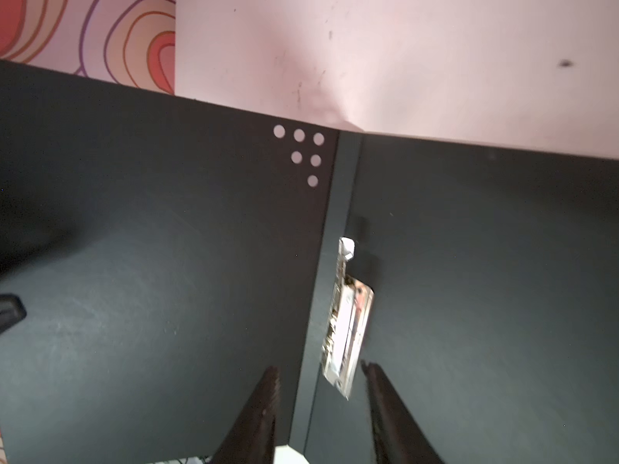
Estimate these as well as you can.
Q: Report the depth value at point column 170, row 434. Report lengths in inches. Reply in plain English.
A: Point column 170, row 434 sits 9.0 in from the camera.
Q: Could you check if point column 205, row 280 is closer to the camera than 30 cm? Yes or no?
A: yes
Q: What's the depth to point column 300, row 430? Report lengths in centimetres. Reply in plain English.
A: From the lens, point column 300, row 430 is about 28.1 cm away.
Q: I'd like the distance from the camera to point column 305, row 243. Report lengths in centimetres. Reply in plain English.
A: The z-distance from the camera to point column 305, row 243 is 23.4 cm.
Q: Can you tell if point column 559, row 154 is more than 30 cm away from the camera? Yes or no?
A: no
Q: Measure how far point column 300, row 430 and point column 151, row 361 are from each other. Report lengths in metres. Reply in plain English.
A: A straight line from point column 300, row 430 to point column 151, row 361 would be 0.171 m long.
